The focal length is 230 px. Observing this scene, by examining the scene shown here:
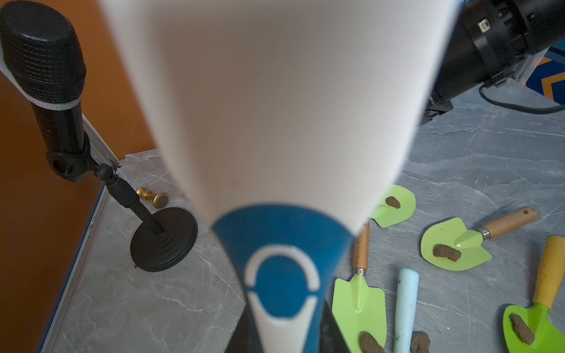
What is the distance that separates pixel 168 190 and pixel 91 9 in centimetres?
33.0

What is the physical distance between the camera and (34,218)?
406 millimetres

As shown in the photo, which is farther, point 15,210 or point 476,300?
point 15,210

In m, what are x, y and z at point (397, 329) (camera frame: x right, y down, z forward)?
(0.148, 0.183, 0.292)

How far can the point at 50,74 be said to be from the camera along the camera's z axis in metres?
0.17

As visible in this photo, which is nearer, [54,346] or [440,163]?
[54,346]

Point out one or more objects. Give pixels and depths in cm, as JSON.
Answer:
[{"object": "stand", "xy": [43, 61], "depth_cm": 16.6}]

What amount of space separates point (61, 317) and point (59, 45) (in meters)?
0.40

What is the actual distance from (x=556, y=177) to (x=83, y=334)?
848 millimetres

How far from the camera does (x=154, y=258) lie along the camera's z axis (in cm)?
39.3

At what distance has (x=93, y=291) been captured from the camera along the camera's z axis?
0.38 meters

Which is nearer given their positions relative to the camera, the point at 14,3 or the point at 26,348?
the point at 14,3

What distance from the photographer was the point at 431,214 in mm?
407

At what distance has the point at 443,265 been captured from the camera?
345mm

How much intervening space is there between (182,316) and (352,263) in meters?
0.26

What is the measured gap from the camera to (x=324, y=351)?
6.9cm

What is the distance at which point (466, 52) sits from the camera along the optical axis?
160 mm

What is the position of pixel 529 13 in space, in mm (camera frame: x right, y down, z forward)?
(152, -94, 137)
